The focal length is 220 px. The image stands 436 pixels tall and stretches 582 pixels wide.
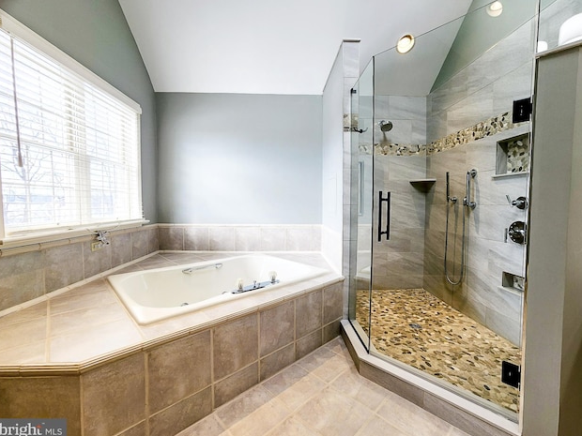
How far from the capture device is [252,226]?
2.76 metres

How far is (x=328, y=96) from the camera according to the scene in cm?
246

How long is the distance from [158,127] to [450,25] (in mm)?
3231

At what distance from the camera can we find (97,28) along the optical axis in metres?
1.76

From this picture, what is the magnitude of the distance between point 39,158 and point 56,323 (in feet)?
3.20

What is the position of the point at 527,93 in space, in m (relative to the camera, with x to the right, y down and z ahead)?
(1.58, -0.84, 1.48)

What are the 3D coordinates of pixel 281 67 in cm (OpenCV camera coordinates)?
(-10, -161, 241)

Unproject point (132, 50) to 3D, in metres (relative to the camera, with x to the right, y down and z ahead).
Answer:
(-1.53, -1.63, 2.20)

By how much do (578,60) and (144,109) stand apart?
3167 millimetres

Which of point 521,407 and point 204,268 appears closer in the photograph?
point 521,407

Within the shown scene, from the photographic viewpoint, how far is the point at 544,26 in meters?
1.35

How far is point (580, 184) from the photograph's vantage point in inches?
34.3

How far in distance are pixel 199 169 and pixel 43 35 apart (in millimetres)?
1477

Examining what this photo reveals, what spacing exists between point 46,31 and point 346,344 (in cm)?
293

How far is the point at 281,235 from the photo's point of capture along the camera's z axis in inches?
109

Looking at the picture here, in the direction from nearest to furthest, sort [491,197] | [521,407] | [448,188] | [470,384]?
[521,407] < [470,384] < [491,197] < [448,188]

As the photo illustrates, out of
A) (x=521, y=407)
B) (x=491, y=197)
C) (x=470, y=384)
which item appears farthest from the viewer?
(x=491, y=197)

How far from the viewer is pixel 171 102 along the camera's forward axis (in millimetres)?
2648

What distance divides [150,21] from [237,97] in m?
0.95

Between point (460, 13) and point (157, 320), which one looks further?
point (460, 13)

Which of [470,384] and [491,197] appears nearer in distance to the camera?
[470,384]

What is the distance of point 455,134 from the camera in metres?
2.24

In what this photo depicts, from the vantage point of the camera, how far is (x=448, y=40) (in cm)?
222
